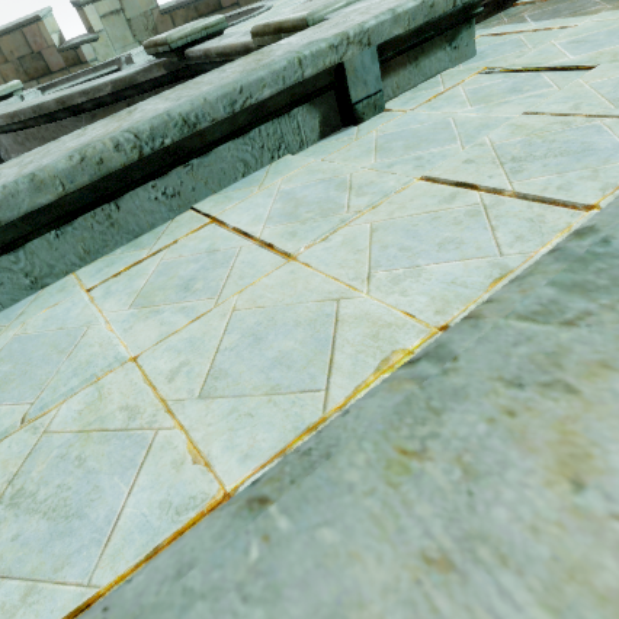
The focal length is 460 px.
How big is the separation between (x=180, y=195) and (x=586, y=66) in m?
2.64

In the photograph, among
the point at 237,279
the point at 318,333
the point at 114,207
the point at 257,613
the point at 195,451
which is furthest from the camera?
the point at 114,207

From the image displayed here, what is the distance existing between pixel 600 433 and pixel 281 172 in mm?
2823

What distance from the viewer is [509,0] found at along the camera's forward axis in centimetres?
511

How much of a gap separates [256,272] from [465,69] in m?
2.75

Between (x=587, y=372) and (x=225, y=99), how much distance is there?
9.07 ft

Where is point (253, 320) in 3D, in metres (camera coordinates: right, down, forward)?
(-0.22, 0.05, 1.83)

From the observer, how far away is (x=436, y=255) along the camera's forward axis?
1.85 meters

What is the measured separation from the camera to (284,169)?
10.1ft

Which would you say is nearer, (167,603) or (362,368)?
(167,603)

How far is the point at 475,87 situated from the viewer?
11.1 feet

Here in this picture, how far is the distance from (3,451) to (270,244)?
1.40m

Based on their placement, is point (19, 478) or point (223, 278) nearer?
point (19, 478)

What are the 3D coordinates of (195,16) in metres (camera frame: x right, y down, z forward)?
(-3.45, -8.71, 14.36)

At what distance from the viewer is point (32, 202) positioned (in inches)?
94.4

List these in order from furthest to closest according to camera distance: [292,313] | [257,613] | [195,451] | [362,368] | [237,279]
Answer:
[237,279] → [292,313] → [362,368] → [195,451] → [257,613]

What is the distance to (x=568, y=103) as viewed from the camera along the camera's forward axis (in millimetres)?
2636

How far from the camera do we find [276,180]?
2947 millimetres

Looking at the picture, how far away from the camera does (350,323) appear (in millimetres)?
1654

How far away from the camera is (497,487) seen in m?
0.43

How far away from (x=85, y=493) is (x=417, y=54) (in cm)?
371

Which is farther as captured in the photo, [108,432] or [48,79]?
[48,79]

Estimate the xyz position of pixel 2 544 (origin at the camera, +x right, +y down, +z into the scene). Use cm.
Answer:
(-89, 68, 127)
